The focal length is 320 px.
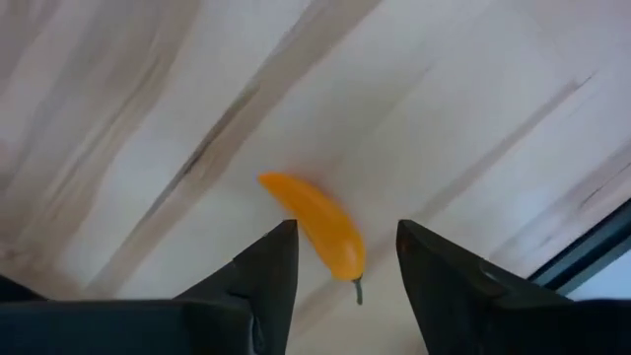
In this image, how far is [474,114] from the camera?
0.381 ft

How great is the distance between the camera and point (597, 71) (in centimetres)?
11.2

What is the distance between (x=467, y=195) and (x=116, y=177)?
137 millimetres

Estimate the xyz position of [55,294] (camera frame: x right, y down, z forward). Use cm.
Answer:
(-11.6, 5.0, 13.9)

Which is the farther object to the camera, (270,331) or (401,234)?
(401,234)

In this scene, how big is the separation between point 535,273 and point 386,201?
80mm

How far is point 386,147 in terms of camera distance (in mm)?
120

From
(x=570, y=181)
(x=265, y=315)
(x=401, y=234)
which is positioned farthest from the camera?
(x=570, y=181)

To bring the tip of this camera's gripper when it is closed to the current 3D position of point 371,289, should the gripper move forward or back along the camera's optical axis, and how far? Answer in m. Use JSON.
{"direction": "forward", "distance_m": 0.035}

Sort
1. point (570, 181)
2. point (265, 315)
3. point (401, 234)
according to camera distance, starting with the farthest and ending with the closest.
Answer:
point (570, 181) > point (401, 234) > point (265, 315)

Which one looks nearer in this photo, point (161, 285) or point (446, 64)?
point (446, 64)

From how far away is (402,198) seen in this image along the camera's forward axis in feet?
0.419

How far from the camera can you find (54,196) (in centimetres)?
12.3

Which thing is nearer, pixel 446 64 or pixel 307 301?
pixel 446 64

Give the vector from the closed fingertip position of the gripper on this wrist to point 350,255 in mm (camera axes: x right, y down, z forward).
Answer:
(2, 9, 11)

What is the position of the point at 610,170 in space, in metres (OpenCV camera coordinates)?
(0.117, -0.004, 0.126)

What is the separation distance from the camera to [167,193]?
12.4 centimetres

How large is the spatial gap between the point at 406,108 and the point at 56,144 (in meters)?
0.128

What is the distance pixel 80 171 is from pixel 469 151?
0.148m

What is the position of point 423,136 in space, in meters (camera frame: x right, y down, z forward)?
(0.039, -0.017, 0.119)

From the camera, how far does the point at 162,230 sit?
13.0 centimetres

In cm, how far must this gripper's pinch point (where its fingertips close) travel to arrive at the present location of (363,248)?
2.0

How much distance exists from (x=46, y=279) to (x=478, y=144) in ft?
0.615

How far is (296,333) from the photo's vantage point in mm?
152

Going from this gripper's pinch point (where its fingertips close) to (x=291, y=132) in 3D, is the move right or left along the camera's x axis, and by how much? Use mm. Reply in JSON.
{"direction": "left", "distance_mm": 20}

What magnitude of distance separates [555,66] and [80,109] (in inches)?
6.59

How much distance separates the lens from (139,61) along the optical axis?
0.106 meters
